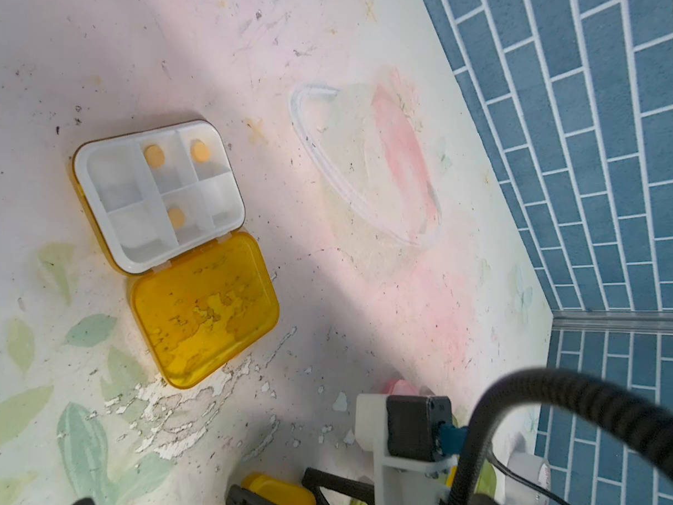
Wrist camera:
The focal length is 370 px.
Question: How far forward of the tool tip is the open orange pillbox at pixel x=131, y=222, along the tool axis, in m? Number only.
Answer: 0.137

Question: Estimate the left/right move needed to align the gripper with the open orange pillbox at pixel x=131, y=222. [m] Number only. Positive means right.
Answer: -0.083

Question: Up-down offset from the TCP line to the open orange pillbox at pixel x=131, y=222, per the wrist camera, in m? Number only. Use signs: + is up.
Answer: 0.026

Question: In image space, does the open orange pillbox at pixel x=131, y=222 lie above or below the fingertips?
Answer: above

